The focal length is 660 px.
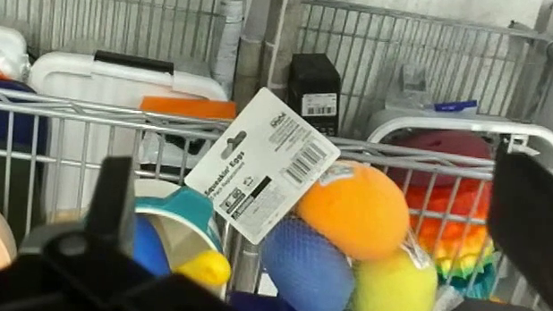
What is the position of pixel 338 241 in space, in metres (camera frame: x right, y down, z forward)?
(0.045, 0.064, 0.504)

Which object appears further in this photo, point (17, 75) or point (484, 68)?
point (484, 68)

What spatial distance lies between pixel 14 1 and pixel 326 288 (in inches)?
33.46

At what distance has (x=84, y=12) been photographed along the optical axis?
3.639 ft

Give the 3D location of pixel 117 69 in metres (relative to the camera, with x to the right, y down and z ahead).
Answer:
(-0.226, -0.123, 0.909)

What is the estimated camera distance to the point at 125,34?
3.717 ft

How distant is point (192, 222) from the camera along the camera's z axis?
0.48 metres

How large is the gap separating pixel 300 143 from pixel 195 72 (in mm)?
508

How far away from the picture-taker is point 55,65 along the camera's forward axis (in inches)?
35.21

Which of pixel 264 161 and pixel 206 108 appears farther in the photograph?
pixel 206 108

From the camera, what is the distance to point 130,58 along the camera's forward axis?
942mm

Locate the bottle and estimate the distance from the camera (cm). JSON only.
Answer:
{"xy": [150, 247], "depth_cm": 49.5}

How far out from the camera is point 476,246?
1.00 m

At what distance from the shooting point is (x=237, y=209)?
51.5cm

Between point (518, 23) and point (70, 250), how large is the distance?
122.8cm

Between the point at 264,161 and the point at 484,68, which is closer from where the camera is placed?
the point at 264,161

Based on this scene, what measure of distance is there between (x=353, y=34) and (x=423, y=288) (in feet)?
2.15

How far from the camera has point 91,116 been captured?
19.83 inches
